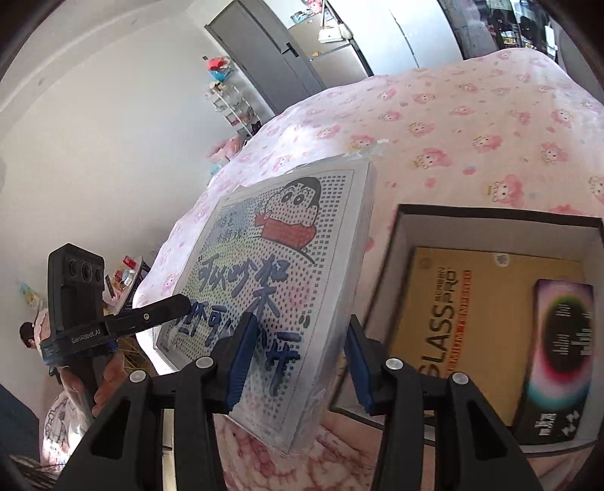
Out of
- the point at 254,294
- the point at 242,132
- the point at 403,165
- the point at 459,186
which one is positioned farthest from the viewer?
the point at 242,132

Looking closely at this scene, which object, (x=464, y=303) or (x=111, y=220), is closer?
(x=464, y=303)

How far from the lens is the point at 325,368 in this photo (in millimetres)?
99

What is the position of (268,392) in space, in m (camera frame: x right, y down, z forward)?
(-0.015, 0.069, 0.104)

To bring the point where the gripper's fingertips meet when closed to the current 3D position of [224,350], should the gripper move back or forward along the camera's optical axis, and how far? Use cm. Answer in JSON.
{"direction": "back", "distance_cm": 4.1}

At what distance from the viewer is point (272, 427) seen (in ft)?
0.31

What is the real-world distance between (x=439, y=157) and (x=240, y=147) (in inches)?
79.28

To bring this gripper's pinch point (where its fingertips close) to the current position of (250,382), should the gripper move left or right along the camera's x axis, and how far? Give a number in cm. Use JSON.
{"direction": "left", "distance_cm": 2.7}

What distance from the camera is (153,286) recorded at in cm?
68.2

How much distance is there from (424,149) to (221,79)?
8.453 feet

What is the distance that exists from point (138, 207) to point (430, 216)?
2158 millimetres

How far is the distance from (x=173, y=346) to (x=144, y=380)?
11.9cm

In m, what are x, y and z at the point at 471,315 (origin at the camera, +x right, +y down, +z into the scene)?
(0.200, 0.066, 0.210)

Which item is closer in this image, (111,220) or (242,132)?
(111,220)

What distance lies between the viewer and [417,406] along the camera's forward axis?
5.1 cm

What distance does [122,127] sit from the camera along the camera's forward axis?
136.8 centimetres

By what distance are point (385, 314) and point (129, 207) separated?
214.0 cm

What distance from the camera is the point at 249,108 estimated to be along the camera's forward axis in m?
2.19

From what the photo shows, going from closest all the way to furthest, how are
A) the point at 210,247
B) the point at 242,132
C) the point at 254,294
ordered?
1. the point at 254,294
2. the point at 210,247
3. the point at 242,132

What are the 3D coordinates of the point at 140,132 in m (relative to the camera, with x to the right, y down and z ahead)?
(-1.438, -1.139, 1.513)

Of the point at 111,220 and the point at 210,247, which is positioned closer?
the point at 210,247

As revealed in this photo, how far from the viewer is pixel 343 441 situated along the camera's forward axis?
0.692ft

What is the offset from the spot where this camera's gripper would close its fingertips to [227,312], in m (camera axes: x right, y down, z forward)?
(-0.049, 0.000, 0.019)

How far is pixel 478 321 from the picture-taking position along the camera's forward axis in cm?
20.0

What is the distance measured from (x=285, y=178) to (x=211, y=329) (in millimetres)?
124

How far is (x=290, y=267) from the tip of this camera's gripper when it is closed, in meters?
0.03

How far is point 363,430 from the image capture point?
0.719 ft
